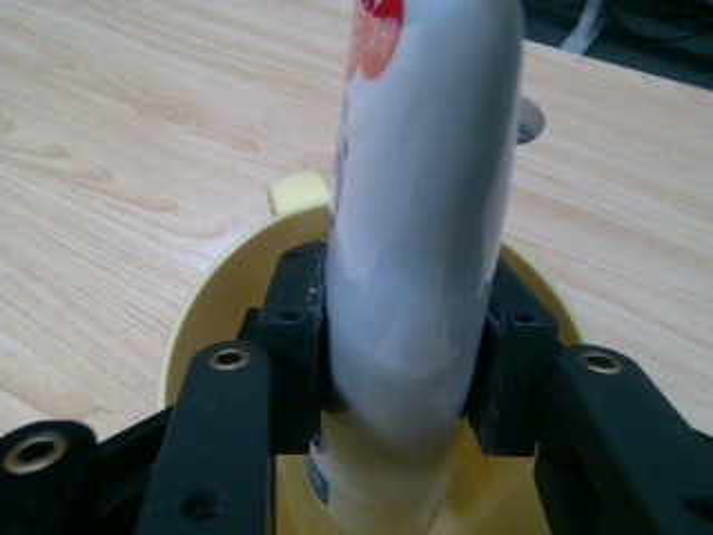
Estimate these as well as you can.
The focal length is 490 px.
i need the depth for point (x=181, y=192)
Report lengths in mm.

257

How far is point (x=660, y=324) from me, looking through this camera, in mm?

210

How much is the distance from point (x=259, y=400) to point (x=660, y=324), in mm?

205

Which is the far one, point (x=83, y=371) or point (x=16, y=241)?

point (x=16, y=241)

Compare the depth of point (x=25, y=203) and point (x=259, y=400). Which is farther?

point (x=25, y=203)

Point (x=47, y=277) closer than 450 millimeters to the lens?

yes

Tell me how far it is between point (x=83, y=371) and point (x=47, y=277). Report lengths in mm.

58

